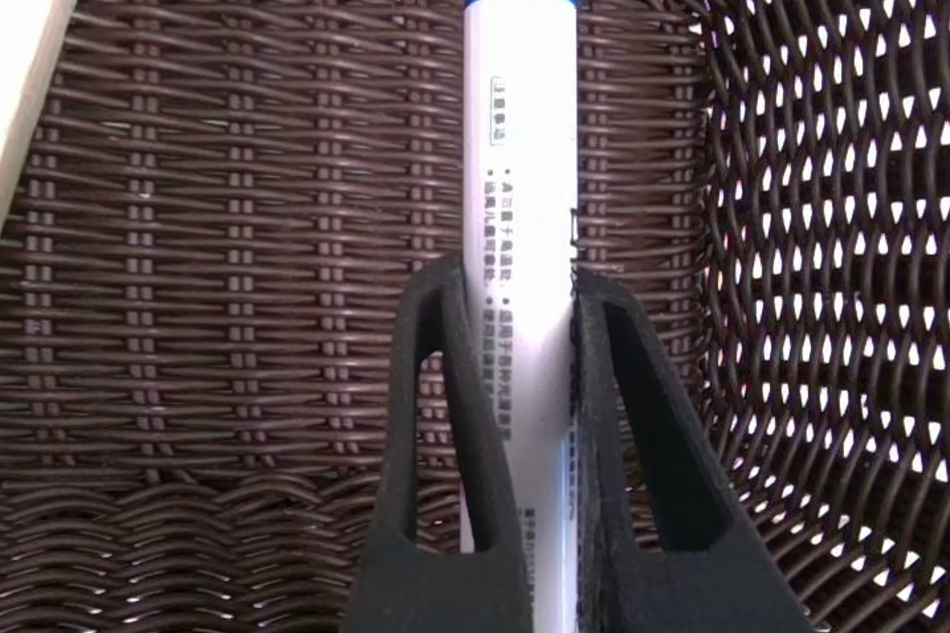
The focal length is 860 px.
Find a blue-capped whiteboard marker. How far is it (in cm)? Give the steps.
Location: (522, 294)
Edge pixels: (465, 270), (573, 269)
Size in pixels = sqrt((573 - 465)**2 + (270 - 269)**2) = 108 px
Real size ~ 1.9 cm
Distance = focal length * real size / size in pixels = 860 * 1.9 / 108 = 15.1 cm
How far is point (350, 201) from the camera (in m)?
0.212
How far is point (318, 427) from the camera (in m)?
0.209
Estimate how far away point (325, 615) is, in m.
0.159
